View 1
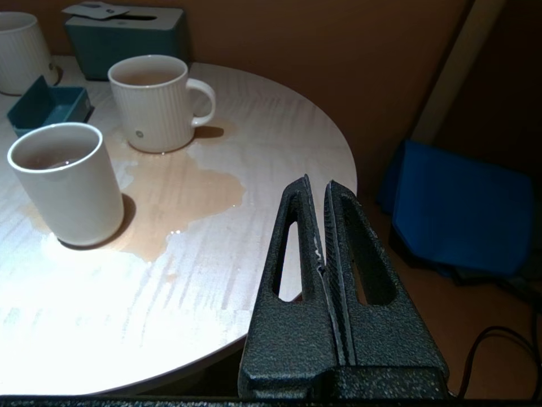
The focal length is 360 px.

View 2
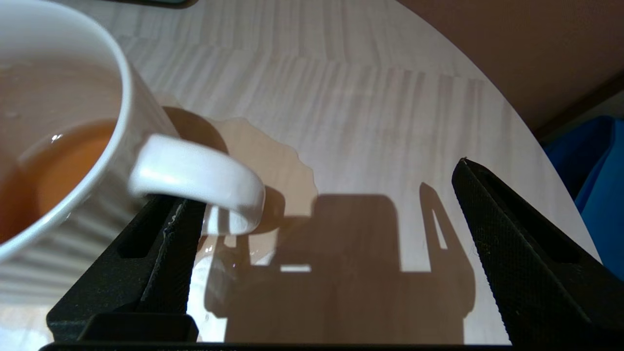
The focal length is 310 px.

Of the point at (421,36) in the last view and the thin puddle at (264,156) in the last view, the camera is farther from the point at (421,36) in the last view.
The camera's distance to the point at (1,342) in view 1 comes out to 29.7 cm.
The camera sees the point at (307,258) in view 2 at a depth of 16.4 cm.
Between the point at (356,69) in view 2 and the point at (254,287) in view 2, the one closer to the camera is the point at (254,287) in view 2.
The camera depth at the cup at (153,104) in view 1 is 43.4 cm.
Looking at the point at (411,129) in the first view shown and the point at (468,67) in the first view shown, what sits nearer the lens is the point at (468,67) in the first view shown.
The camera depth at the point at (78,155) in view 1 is 36.1 cm.
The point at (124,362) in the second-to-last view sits 28.2 cm from the camera.
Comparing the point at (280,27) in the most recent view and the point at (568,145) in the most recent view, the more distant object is the point at (568,145) in the most recent view.
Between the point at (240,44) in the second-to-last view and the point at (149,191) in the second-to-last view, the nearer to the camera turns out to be the point at (149,191) in the second-to-last view.
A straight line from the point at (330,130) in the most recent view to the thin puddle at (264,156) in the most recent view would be 4.4 cm long.
